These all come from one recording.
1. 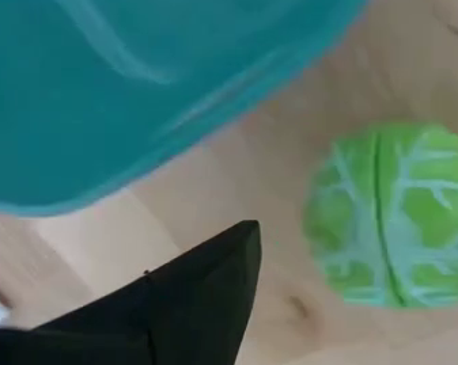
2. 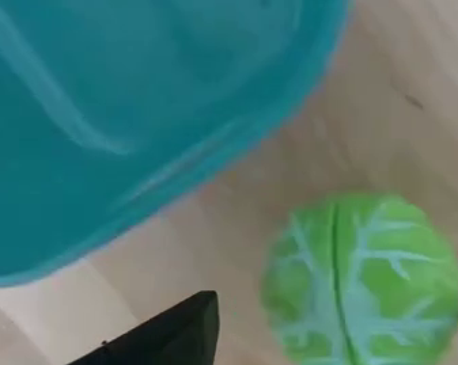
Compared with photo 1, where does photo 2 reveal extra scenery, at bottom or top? top
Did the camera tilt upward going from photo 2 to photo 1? no
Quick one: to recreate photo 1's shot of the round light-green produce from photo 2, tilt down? yes
